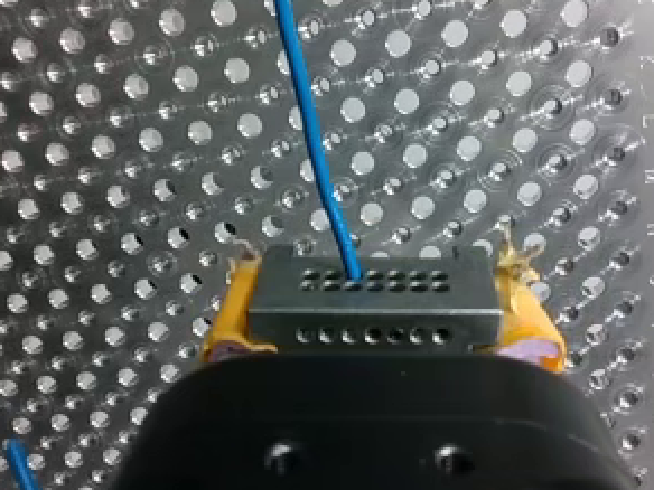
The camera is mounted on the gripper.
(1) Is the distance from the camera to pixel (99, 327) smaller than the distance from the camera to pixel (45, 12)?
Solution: No.
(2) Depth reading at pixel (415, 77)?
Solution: 9.4 in.
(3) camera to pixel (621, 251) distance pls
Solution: 9.6 in.
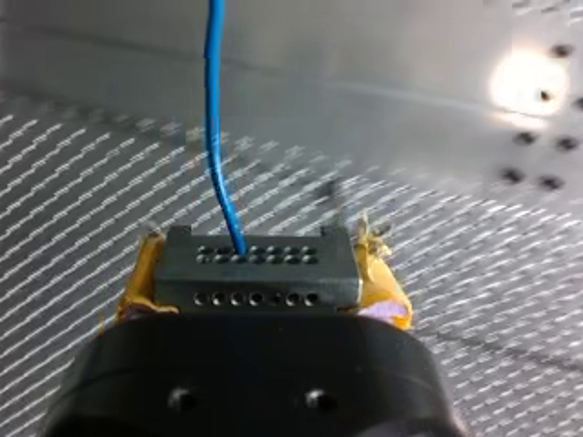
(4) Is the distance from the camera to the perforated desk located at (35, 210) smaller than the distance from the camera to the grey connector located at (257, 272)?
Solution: No.
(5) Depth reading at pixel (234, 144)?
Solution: 16.7 in.
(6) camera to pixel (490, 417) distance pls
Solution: 20.0 in.
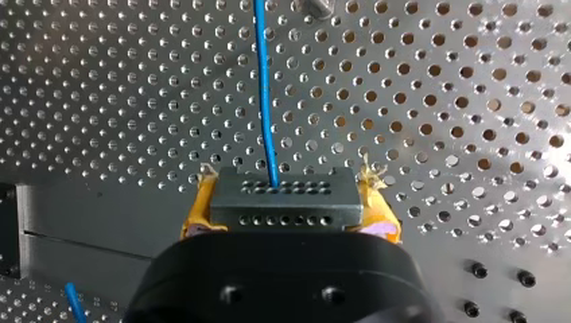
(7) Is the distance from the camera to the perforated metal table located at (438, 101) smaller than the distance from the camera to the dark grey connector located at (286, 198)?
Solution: No.
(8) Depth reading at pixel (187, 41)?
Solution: 12.8 in.
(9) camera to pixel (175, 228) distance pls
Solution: 14.0 in.
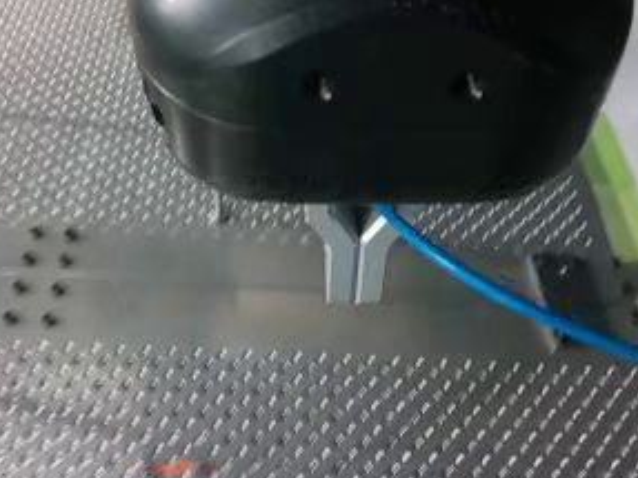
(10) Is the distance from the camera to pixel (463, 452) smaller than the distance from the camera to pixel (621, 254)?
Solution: Yes.
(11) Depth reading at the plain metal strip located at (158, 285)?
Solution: 22.6 in.
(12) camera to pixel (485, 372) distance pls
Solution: 21.8 in.
